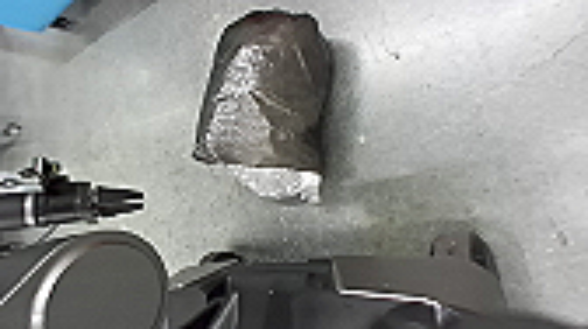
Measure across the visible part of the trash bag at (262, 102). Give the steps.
Real size ≈ 20.8 cm
Opposite edges: (208, 97), (319, 109)
Size in the image = √((319 − 208)² + (109 − 97)²) = 112 px
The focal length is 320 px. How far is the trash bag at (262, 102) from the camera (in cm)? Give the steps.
Depth = focal length × real size ÷ size in the image = 320 × 20.8 ÷ 112 = 59.4 cm
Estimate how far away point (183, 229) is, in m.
1.020
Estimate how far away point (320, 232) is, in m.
0.725
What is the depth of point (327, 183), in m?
0.711
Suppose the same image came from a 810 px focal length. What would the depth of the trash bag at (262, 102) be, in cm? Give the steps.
Depth = focal length × real size ÷ size in the image = 810 × 20.8 ÷ 112 = 150.4 cm
